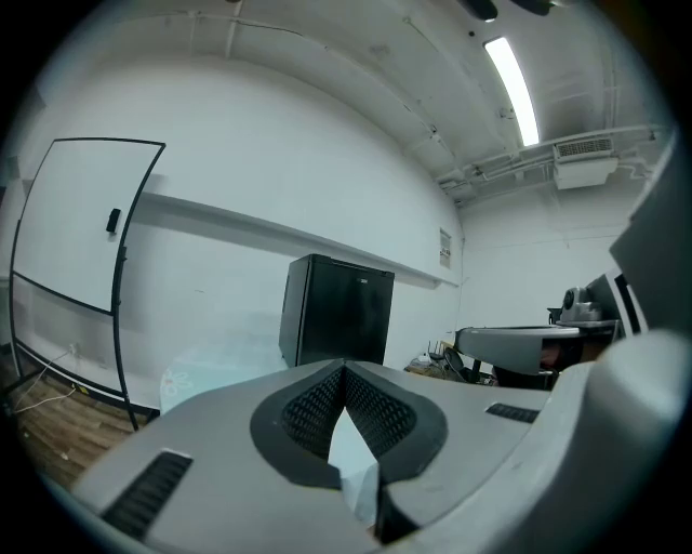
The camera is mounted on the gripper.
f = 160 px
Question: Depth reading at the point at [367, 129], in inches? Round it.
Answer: 55 inches.

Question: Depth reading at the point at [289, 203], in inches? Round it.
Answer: 39 inches.

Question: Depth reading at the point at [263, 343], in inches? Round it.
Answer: 33 inches.

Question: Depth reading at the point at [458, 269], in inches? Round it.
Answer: 96 inches.

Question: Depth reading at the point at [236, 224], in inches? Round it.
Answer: 36 inches.

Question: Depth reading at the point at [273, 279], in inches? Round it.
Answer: 42 inches.

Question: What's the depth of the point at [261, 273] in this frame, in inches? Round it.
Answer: 40 inches.

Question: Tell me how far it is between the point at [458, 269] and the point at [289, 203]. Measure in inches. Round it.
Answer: 107 inches.

